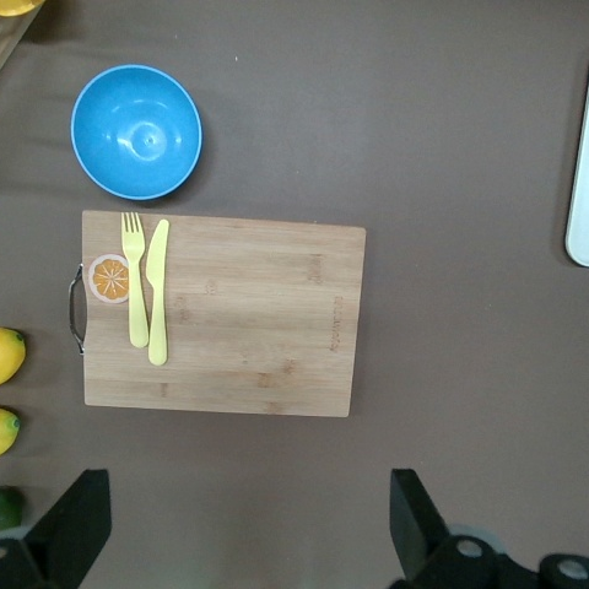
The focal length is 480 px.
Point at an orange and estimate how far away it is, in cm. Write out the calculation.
Pixel: (107, 282)
Endpoints: (107, 254), (107, 302)
Span in the image = 302 - 254 = 48 px
True span ≈ 5.6 cm
Distance from the camera = focal length · true span / span in the image = 480 · 5.6 / 48 = 56.0 cm
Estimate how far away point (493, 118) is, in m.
0.56
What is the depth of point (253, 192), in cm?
56.1
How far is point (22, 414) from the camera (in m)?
0.59
